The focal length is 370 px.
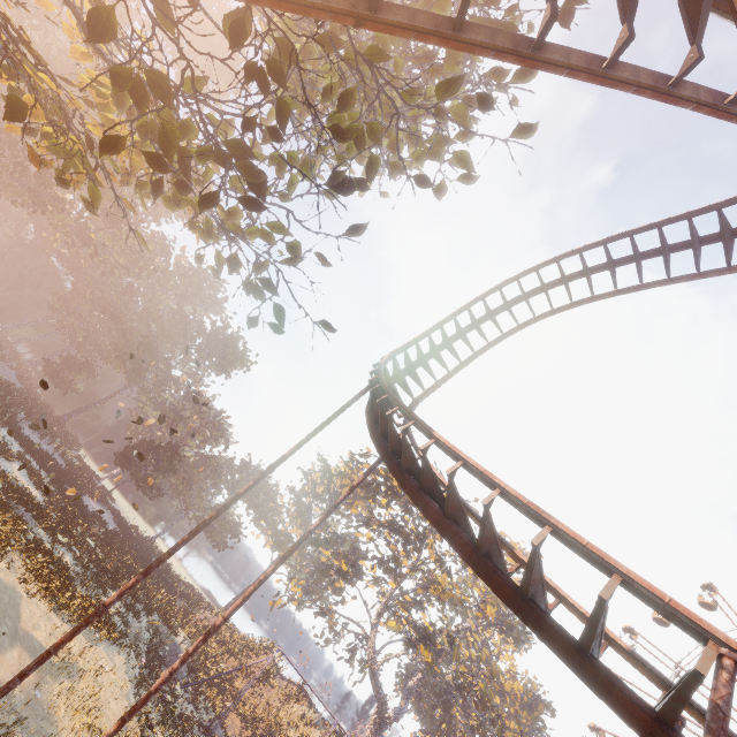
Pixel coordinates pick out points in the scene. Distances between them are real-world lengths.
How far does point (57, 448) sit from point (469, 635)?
67416mm

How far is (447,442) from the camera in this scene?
23.9ft

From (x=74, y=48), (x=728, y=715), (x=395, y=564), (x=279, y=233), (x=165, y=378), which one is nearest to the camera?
(x=728, y=715)

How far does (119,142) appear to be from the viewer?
19.1 ft

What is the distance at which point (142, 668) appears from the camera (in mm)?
22188

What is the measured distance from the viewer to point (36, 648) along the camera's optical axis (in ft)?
42.8

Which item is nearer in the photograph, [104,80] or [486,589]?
[104,80]

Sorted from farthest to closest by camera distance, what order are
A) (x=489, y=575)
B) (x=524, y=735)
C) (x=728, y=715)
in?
(x=524, y=735)
(x=489, y=575)
(x=728, y=715)

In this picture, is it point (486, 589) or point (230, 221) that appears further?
point (486, 589)

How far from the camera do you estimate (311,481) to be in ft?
224

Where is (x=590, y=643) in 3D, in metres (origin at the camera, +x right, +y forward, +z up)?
(2.85, 4.73, -3.53)

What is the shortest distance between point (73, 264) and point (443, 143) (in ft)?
249

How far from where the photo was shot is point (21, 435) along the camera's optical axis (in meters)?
29.6

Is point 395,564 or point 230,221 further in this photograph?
point 395,564

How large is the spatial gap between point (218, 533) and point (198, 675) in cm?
2920

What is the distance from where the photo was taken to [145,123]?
7.63 meters

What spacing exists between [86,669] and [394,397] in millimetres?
17097

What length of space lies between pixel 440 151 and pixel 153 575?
142 feet

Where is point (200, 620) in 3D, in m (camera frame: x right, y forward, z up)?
(-17.24, 37.91, -25.88)

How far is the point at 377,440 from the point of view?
10.1m

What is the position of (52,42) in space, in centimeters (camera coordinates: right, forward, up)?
(-3155, 3678, 3259)

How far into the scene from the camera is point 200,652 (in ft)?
103

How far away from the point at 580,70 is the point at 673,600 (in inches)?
242
